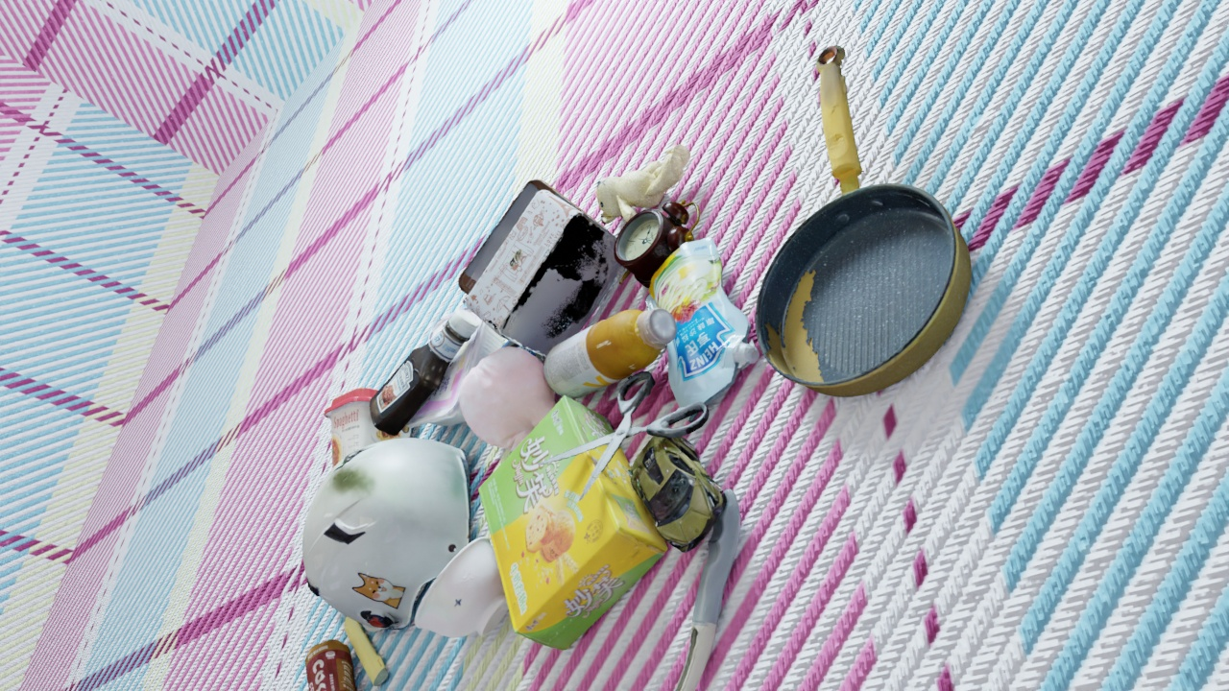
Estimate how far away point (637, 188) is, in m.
1.051
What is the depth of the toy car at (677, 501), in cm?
81.8
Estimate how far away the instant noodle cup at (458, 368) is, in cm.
122.0
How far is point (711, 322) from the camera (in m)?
0.896
